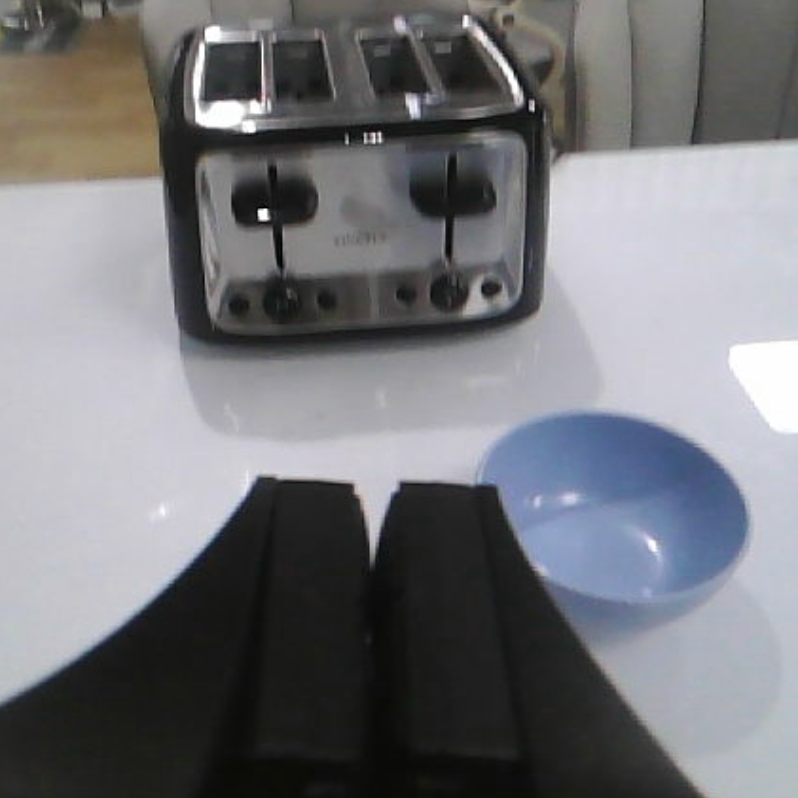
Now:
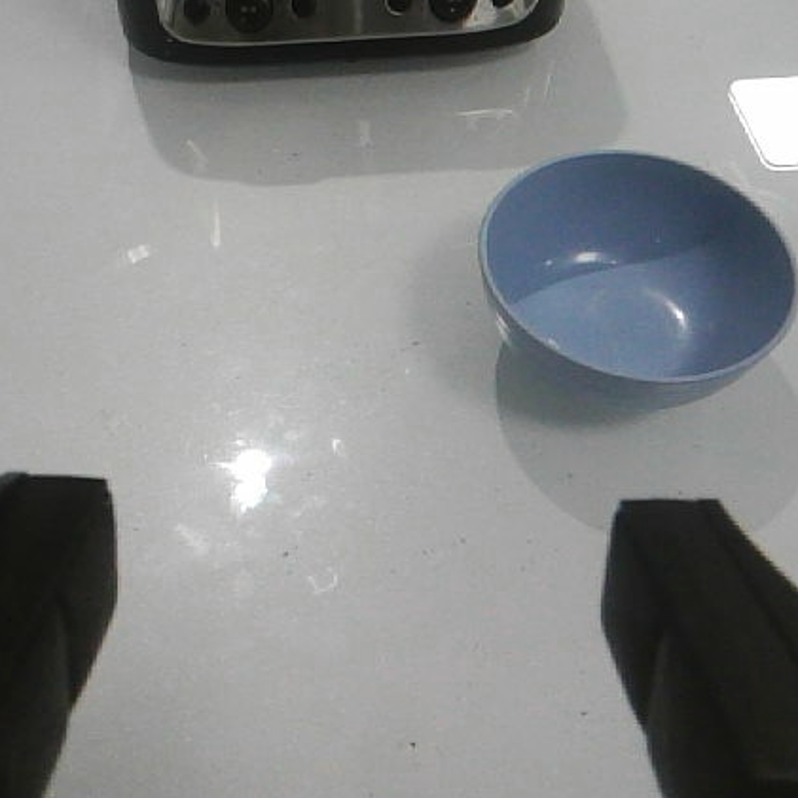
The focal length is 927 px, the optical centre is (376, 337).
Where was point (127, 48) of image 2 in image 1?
[179, 335]
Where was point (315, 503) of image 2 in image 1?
hidden
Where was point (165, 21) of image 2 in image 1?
[214, 314]
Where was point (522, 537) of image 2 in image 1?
hidden
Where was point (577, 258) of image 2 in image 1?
[562, 500]
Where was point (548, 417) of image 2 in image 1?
hidden
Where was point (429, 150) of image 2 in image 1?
[433, 413]
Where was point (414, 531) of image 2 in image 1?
hidden
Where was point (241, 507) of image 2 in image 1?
hidden
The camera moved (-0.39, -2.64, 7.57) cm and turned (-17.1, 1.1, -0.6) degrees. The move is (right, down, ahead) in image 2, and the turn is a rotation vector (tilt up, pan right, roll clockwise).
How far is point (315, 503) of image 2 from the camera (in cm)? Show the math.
Same point in image 1: hidden, so can't triangulate
Estimated depth ≈ 39.0 cm
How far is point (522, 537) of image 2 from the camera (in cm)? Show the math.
Same point in image 1: hidden, so can't triangulate
Estimated depth ≈ 38.1 cm
